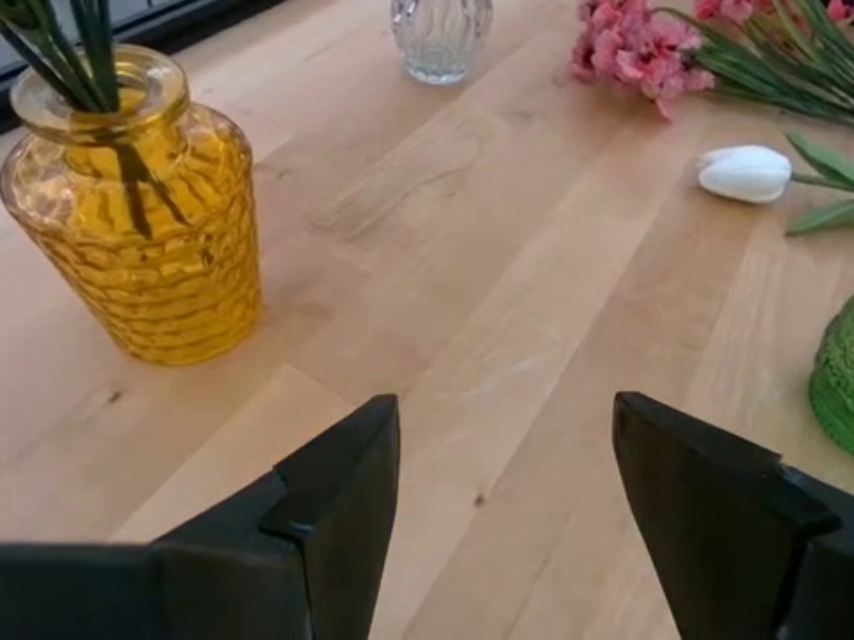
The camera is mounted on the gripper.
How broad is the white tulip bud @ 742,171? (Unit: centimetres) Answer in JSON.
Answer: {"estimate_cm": 2.9}
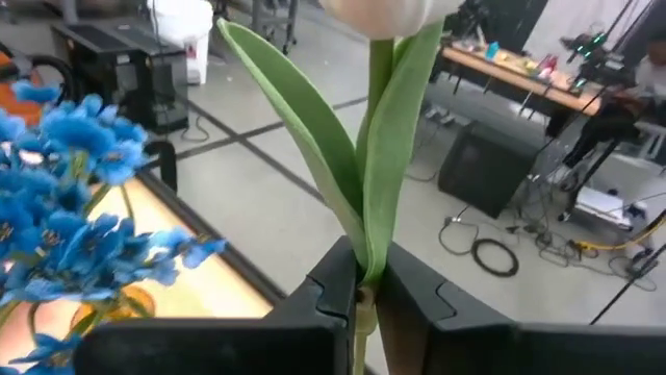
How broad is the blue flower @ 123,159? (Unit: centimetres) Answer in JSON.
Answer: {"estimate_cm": 3.2}
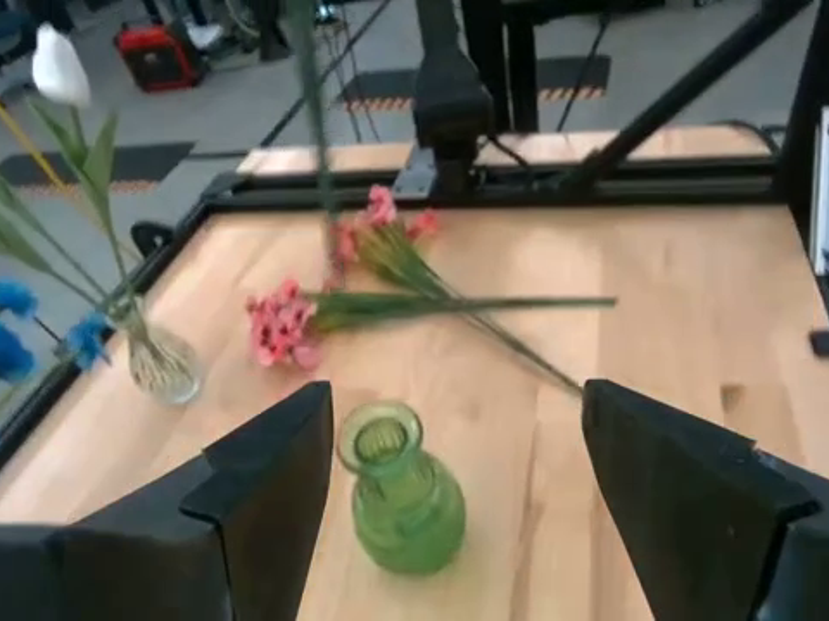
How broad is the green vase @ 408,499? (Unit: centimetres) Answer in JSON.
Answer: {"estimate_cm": 6.5}
